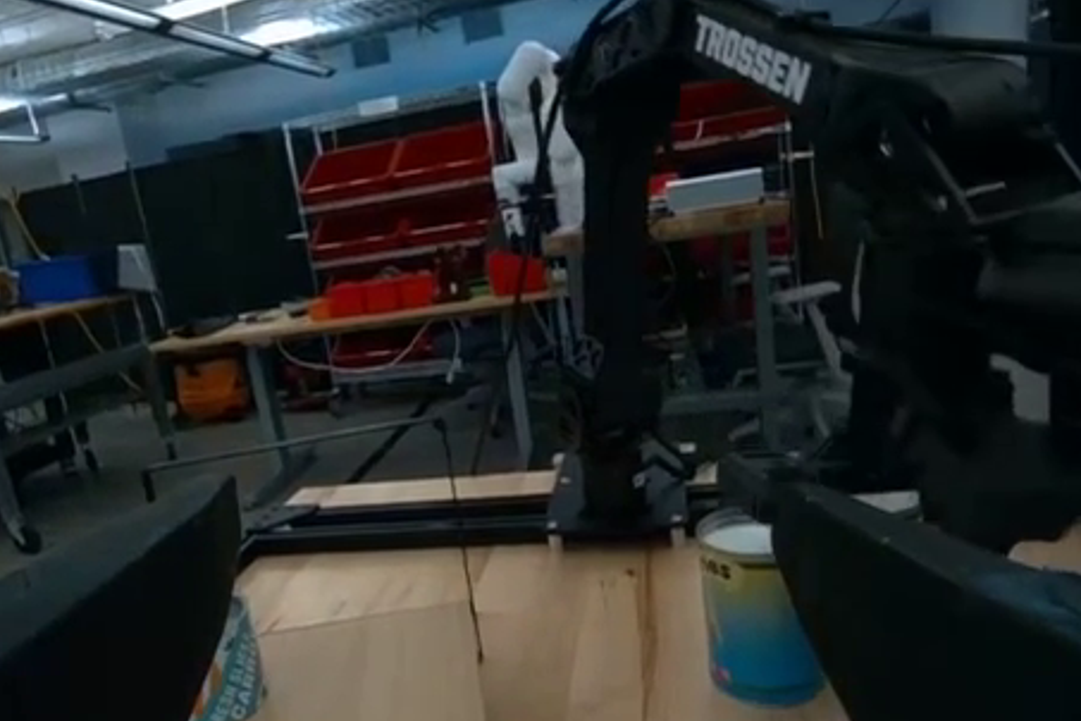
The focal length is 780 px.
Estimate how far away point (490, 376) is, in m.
3.50
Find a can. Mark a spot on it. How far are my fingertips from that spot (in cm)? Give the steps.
Where the fingertips would meet: pixel (528, 521), depth: about 11.0 cm
Can: pixel (767, 674), depth: about 45.0 cm
Forward = object depth - fingertip depth = 45.0 - 11.0 = 34.0 cm
Right of the fingertips: about 17.2 cm
Down from the fingertips: about 14.9 cm
Total distance = sqrt(forward^2 + right^2 + down^2) = sqrt(34.0^2 + 17.2^2 + 14.9^2) = 40.9 cm
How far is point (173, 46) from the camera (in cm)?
488.9
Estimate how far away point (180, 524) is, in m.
0.09
